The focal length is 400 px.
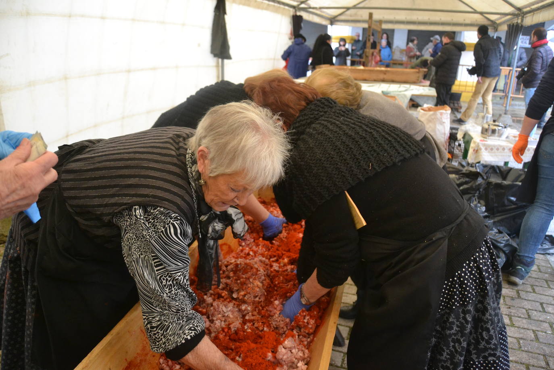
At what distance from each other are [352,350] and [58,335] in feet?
3.71

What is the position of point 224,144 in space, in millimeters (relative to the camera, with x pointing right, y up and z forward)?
(-161, 124, 1235)

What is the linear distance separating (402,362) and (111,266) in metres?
1.14

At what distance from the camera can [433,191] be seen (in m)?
1.47

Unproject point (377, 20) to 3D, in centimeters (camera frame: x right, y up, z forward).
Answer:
(285, 465, 1144)

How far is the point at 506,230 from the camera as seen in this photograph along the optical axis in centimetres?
369

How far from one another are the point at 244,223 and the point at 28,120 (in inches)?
82.1

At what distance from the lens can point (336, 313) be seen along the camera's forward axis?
1732mm

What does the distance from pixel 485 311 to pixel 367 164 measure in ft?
2.39

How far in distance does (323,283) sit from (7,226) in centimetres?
274

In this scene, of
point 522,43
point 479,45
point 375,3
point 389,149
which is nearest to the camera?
point 389,149

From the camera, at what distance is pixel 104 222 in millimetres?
1325

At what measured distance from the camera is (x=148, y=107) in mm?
4855

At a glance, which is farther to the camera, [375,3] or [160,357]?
[375,3]

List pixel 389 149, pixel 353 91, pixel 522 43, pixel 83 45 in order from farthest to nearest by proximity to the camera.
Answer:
pixel 522 43, pixel 83 45, pixel 353 91, pixel 389 149

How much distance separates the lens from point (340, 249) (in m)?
1.46

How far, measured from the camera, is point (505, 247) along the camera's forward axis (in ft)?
11.0

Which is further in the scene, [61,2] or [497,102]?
[497,102]

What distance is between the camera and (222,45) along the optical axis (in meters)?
6.60

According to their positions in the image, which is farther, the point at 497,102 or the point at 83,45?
the point at 497,102

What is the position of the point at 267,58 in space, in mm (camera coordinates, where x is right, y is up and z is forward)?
(-237, 3028, 9688)

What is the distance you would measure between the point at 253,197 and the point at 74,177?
1156mm

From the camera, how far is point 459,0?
10.8 metres
